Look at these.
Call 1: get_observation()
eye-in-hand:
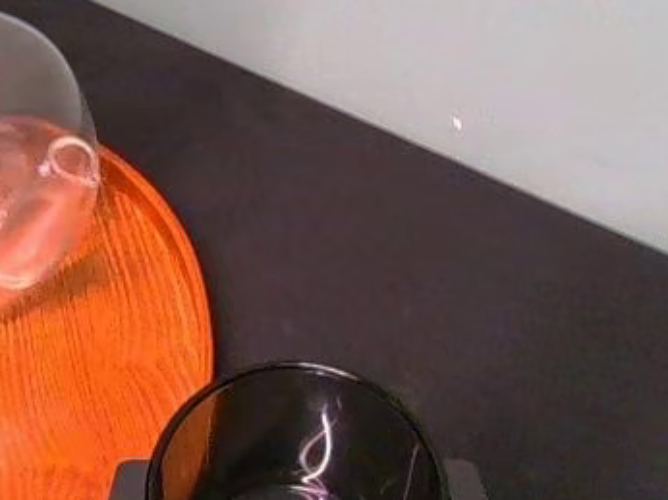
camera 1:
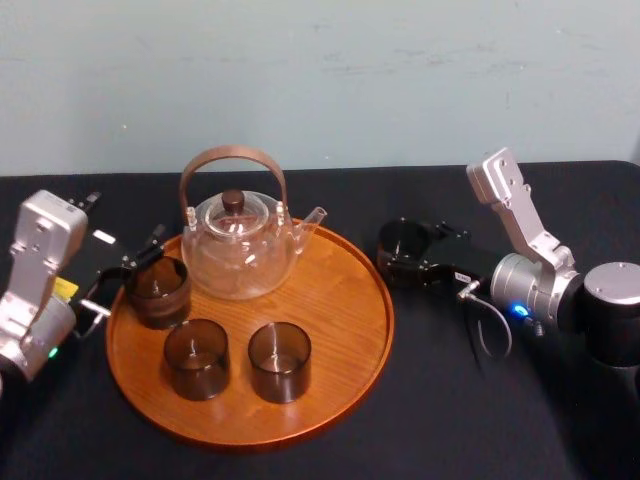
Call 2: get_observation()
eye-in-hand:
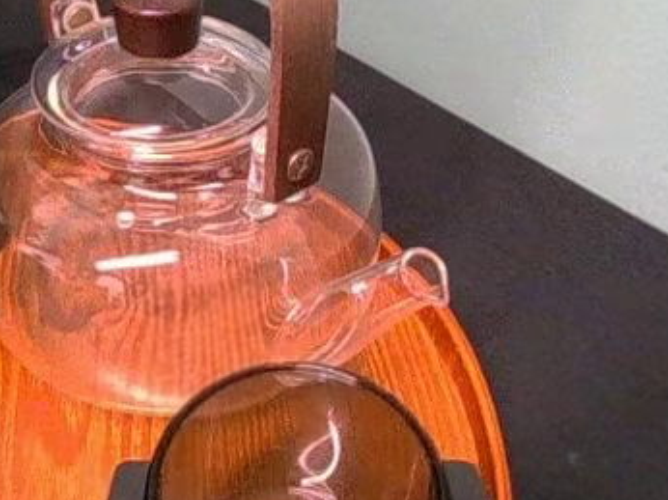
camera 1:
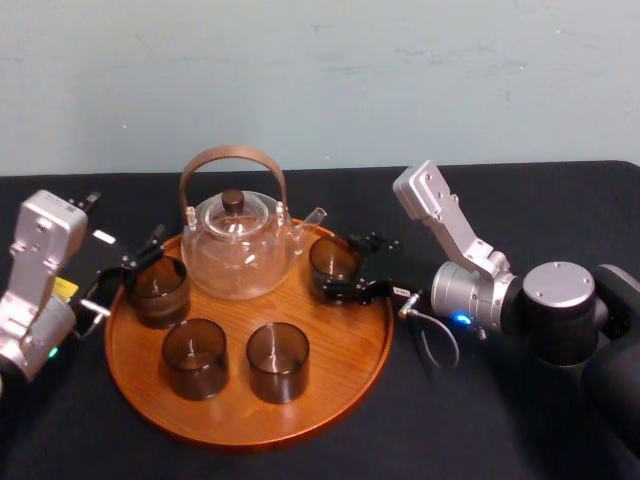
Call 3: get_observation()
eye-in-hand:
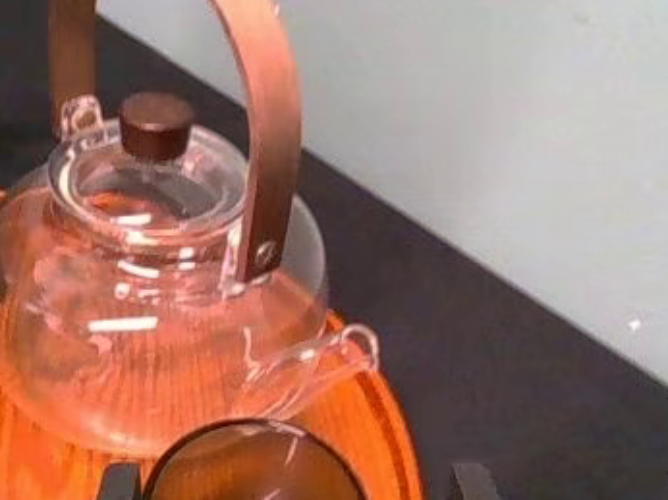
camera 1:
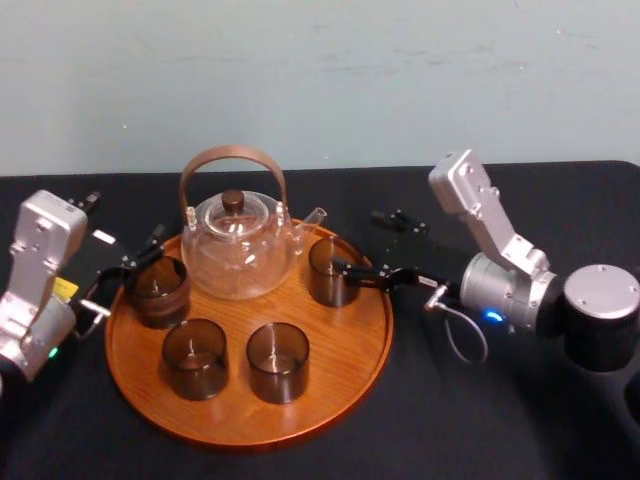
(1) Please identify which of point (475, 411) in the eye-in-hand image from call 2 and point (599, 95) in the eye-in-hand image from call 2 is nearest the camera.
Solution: point (475, 411) in the eye-in-hand image from call 2
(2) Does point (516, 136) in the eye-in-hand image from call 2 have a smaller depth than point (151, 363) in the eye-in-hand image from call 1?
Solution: no
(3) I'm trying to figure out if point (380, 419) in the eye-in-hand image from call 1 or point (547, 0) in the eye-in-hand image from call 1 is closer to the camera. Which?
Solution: point (380, 419) in the eye-in-hand image from call 1
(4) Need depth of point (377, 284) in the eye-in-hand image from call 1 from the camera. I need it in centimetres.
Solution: 30.5 cm
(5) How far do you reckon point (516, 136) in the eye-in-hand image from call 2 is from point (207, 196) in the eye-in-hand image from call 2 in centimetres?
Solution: 24.0 cm
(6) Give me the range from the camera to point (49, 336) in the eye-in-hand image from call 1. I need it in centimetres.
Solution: 26.6 cm
